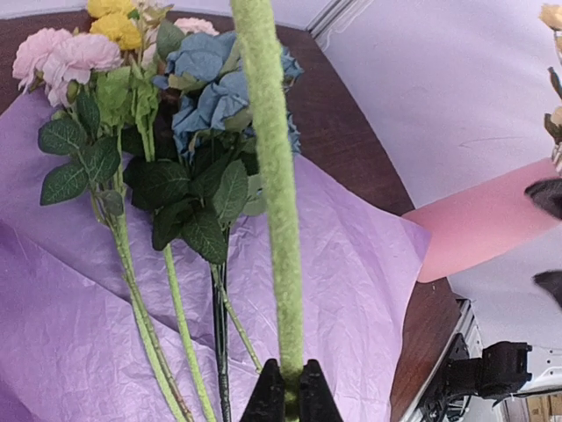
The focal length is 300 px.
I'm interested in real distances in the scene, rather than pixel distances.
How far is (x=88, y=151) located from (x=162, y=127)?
8.4 centimetres

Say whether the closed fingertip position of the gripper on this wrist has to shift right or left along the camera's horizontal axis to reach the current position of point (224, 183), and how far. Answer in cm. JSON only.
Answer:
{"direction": "left", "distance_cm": 5.1}

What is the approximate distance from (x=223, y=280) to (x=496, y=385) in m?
0.416

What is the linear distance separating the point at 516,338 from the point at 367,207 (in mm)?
497

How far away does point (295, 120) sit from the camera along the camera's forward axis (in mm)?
419

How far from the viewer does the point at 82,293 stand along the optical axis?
0.187 meters

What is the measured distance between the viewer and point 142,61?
24.9 centimetres

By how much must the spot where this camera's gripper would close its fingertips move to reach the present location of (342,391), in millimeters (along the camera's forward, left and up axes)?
(189, -57, -135)

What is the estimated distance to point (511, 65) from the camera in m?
0.375

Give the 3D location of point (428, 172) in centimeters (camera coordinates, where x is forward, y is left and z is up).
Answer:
(55.6, -28.9, 9.6)

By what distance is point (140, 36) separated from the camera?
267 millimetres

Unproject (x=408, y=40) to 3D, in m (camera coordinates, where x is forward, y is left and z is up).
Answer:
(0.495, -0.246, 0.365)

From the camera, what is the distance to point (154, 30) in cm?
27.1

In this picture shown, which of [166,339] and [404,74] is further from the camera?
[404,74]

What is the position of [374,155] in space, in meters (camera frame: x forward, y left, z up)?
(0.519, -0.158, 0.118)

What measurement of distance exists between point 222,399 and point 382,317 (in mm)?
228

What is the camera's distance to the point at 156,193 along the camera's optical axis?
22.5 centimetres

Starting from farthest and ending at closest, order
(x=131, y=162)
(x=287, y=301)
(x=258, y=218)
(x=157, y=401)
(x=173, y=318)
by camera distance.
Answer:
(x=258, y=218), (x=131, y=162), (x=173, y=318), (x=157, y=401), (x=287, y=301)

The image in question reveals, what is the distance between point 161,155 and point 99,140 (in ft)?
0.224

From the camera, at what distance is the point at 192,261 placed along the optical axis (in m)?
0.257

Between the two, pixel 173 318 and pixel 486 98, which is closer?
pixel 173 318

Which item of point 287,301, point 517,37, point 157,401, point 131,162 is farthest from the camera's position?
point 517,37

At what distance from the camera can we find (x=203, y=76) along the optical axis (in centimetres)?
21.0

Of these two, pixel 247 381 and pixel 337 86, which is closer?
pixel 247 381

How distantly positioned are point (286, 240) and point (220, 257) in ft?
0.548

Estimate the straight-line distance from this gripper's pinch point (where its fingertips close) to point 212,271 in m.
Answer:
0.160

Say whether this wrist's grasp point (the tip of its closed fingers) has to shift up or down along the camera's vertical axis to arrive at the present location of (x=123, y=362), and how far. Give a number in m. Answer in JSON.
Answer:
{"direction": "down", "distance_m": 0.057}
